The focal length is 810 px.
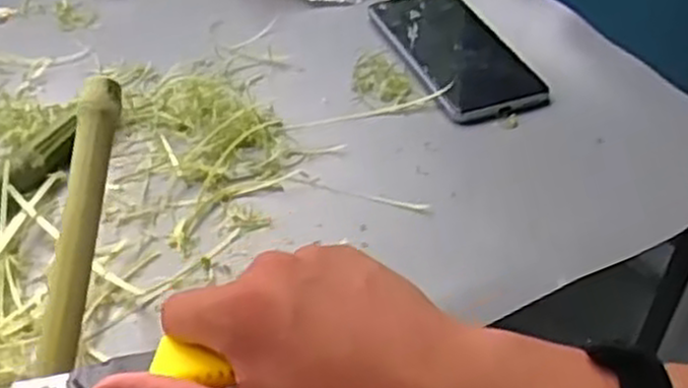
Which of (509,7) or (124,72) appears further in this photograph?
(509,7)

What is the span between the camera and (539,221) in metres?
0.472

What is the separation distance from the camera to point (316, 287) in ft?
1.020

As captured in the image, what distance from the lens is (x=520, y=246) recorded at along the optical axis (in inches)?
17.86

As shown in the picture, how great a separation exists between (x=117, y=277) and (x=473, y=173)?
222mm

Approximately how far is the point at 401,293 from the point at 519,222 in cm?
16.7

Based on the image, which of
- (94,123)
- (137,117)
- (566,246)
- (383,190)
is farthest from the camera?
(137,117)

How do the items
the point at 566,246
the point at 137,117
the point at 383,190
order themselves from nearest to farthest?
the point at 566,246
the point at 383,190
the point at 137,117

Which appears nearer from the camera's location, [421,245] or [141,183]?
[421,245]

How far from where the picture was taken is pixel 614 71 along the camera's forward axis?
1.880 feet

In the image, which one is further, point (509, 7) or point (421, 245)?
point (509, 7)

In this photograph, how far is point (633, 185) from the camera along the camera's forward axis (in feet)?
1.624

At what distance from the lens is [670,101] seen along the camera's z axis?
1.804 ft

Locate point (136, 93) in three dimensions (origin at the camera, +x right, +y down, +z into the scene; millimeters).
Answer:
(-144, -69, 568)

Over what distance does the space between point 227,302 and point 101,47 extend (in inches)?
14.91

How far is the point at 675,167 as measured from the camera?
0.502 m

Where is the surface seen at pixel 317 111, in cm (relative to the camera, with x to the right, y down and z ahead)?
(-1.8, -5.6, 55.8)

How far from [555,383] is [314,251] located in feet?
0.356

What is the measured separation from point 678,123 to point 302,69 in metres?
0.261

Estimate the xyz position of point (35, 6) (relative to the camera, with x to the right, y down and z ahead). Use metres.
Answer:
(-0.252, -0.152, 0.671)

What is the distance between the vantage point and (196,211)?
18.70 inches

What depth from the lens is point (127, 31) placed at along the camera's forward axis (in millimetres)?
649

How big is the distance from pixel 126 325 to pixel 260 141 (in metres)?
0.158
